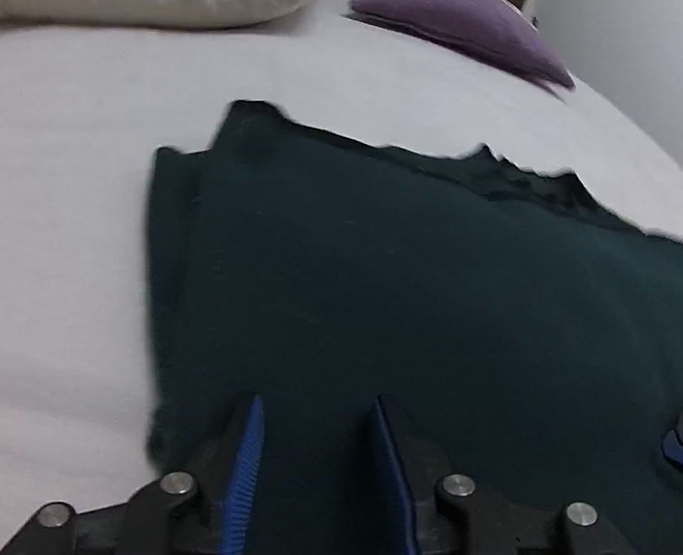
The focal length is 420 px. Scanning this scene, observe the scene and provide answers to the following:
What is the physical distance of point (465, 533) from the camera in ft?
0.214

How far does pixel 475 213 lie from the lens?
0.234 meters

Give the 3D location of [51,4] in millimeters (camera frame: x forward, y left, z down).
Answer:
(345, 343, -341)

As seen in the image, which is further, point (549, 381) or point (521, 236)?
point (521, 236)

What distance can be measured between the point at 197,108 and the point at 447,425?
26.2cm

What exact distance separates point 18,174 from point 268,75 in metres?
0.239

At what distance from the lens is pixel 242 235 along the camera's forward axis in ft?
0.573

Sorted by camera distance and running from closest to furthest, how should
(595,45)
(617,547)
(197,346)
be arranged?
(617,547) < (197,346) < (595,45)

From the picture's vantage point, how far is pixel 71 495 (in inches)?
3.75

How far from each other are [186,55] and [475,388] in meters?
0.380

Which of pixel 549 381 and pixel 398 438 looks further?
pixel 549 381

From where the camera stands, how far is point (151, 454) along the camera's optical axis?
0.115 meters

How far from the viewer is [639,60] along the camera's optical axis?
1452 millimetres

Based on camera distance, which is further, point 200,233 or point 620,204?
point 620,204

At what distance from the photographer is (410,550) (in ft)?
0.219

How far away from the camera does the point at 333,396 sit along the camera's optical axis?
14.0 centimetres

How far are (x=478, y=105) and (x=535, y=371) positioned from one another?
0.384m

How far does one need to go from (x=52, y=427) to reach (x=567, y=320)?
22.8 cm

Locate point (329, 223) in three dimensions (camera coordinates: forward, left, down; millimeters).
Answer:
(191, 5, -24)

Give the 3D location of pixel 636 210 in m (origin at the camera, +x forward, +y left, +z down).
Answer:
(0.395, -0.338, -0.079)

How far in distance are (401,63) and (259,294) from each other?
44.7cm

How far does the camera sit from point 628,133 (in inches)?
27.26

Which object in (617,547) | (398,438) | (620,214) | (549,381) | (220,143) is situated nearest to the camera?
(617,547)
